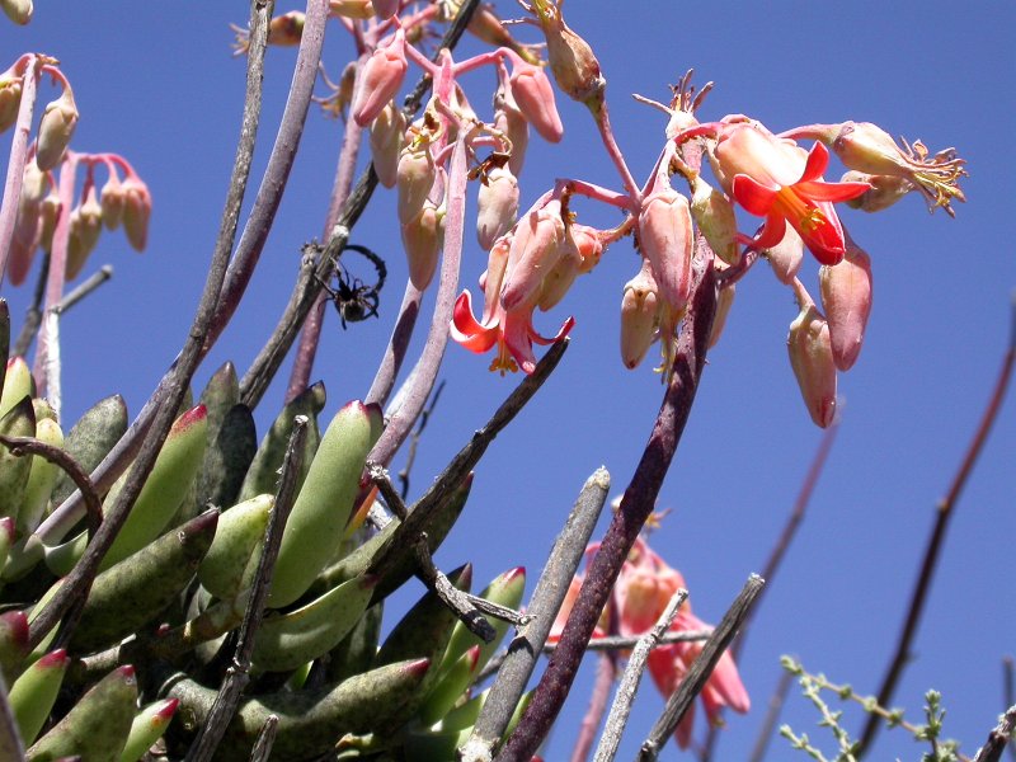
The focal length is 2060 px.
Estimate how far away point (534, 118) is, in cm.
44.9
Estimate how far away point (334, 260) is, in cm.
46.2
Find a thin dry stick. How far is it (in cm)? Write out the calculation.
Position in the image: (464, 461)
Edges: (370, 573), (565, 339)
Apparent size = √((565 − 370)² + (573 − 339)²) = 305 px
Actual size ≈ 5.4 cm
Depth = focal length × actual size ÷ apparent size = 2060 × 5.4 ÷ 305 = 36.5 cm
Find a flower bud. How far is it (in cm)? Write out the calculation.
Position in the image: (847, 304)
Edges: (843, 370), (848, 240)
Apparent size = √((848 − 843)² + (370 − 240)²) = 130 px
Actual size ≈ 2.4 cm
Depth = focal length × actual size ÷ apparent size = 2060 × 2.4 ÷ 130 = 38.0 cm
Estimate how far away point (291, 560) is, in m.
0.372
